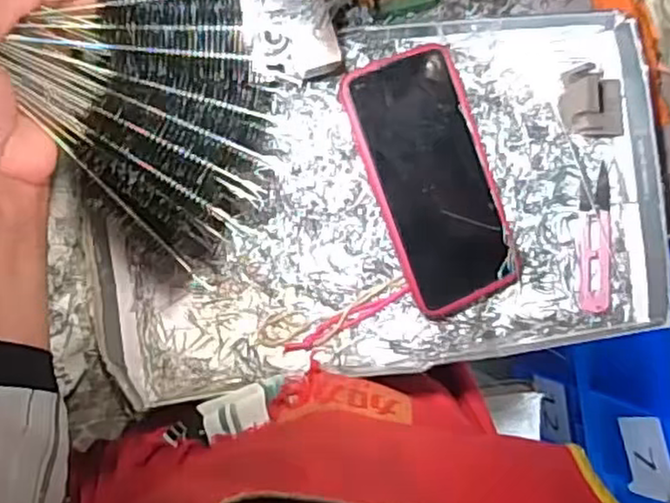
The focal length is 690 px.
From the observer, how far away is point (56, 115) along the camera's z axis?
320 mm

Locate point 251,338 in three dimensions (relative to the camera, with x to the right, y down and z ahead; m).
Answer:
(-0.053, 0.055, 0.435)

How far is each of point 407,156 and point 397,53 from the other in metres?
0.07

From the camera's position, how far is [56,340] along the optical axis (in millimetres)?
402

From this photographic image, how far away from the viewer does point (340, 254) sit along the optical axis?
0.45m

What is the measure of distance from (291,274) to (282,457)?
0.13 m

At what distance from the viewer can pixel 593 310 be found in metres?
0.47

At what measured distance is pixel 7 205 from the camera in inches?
12.03

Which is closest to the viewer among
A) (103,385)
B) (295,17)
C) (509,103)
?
(295,17)

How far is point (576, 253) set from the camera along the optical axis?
475 mm

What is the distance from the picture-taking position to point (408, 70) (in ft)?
1.40

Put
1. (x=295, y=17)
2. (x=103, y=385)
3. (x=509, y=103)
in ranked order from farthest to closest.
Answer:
(x=509, y=103)
(x=103, y=385)
(x=295, y=17)

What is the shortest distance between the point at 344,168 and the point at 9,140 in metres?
0.20

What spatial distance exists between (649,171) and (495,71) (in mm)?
122

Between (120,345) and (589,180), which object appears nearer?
(120,345)

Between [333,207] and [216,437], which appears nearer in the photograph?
[216,437]

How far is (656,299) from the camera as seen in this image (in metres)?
0.46

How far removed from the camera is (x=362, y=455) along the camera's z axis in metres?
0.33

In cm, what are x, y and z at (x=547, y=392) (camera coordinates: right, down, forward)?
(33.7, 22.4, 109.4)

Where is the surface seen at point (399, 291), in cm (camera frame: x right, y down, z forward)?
(4.2, 2.6, 44.7)

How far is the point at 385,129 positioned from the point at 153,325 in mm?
186

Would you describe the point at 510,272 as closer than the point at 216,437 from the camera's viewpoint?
No

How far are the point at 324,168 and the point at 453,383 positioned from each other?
20.1cm
